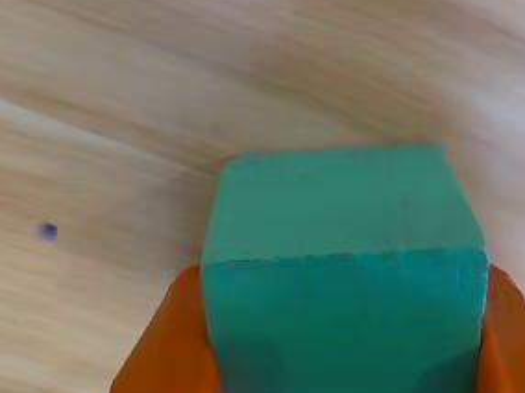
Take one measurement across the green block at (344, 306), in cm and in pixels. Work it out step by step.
True span ≈ 4.2 cm
Opposite edges: (205, 313), (484, 299)
Span in the image = √((484 − 205)² + (313 − 299)²) = 279 px
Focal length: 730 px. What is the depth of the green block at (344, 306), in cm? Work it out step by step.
Distance = focal length × true span ÷ span in the image = 730 × 4.2 ÷ 279 = 11.0 cm
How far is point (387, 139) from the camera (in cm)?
13.5
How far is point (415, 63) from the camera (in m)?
0.129
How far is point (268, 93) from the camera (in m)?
0.132
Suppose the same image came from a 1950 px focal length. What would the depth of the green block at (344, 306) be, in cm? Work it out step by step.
Distance = focal length × true span ÷ span in the image = 1950 × 4.2 ÷ 279 = 29.4 cm
